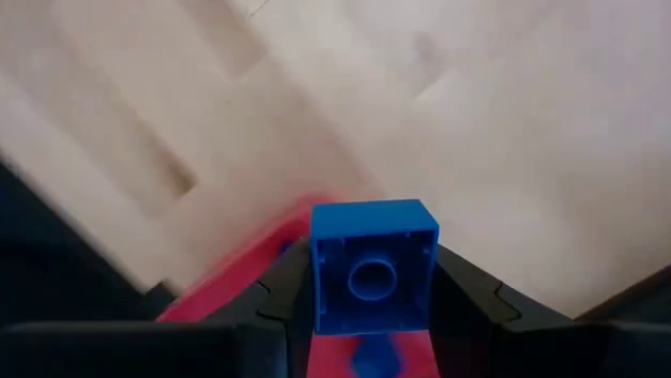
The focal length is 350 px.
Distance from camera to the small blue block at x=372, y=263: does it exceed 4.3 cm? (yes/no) yes
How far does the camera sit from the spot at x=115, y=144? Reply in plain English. That's 22.5 cm.
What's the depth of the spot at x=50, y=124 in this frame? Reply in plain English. It's roughly 22.3 cm from the lens.
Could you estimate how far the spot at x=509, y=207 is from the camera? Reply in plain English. Depth: 22.9 cm.
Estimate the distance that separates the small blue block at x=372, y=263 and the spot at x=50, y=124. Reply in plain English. My estimate is 24.1 cm.
